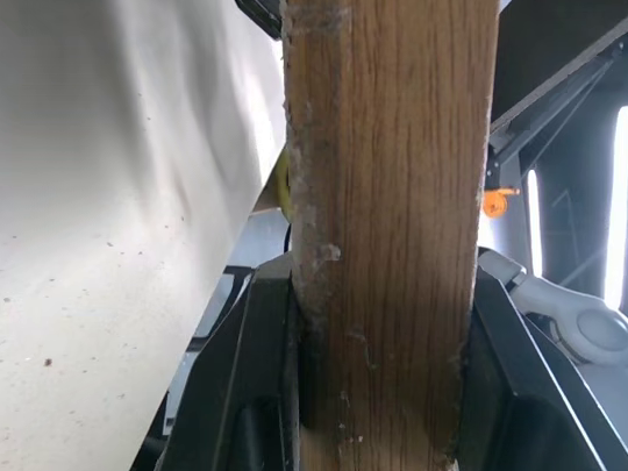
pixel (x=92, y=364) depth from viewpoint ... 16.1 cm
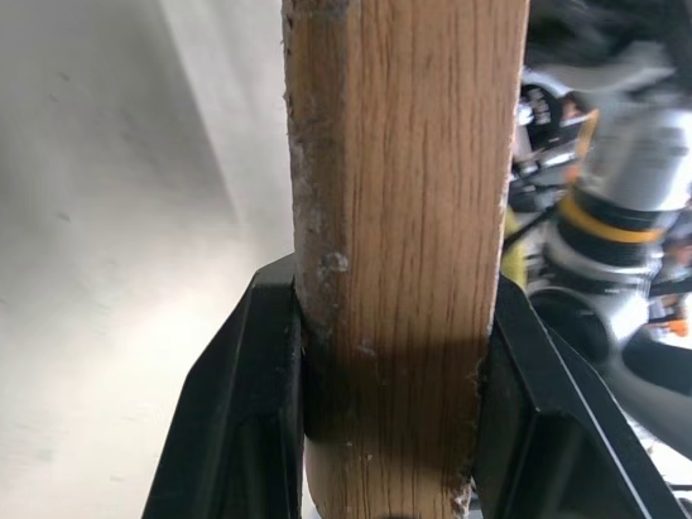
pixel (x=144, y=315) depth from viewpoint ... 16.6 cm
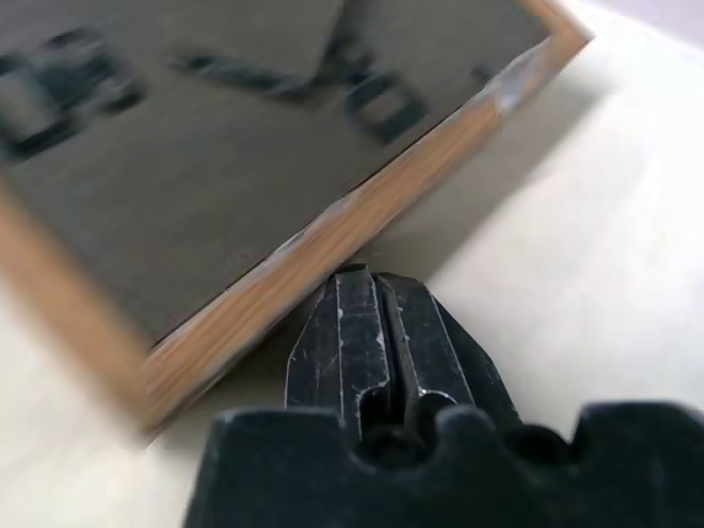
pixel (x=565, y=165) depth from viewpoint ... 14.1 cm
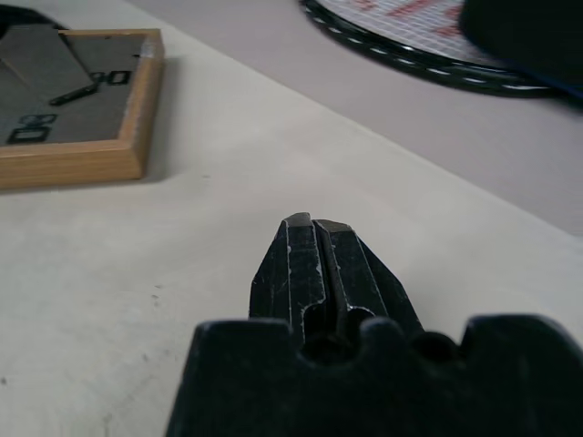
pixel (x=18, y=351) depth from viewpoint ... 13.6 cm
